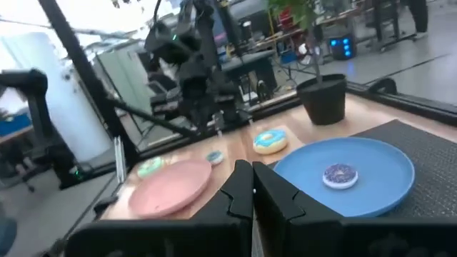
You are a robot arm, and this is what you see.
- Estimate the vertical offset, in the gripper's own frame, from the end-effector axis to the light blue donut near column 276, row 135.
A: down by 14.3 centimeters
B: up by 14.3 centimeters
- A
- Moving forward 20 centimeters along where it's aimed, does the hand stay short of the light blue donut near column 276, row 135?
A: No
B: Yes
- B
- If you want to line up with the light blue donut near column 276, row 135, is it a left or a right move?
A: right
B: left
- A
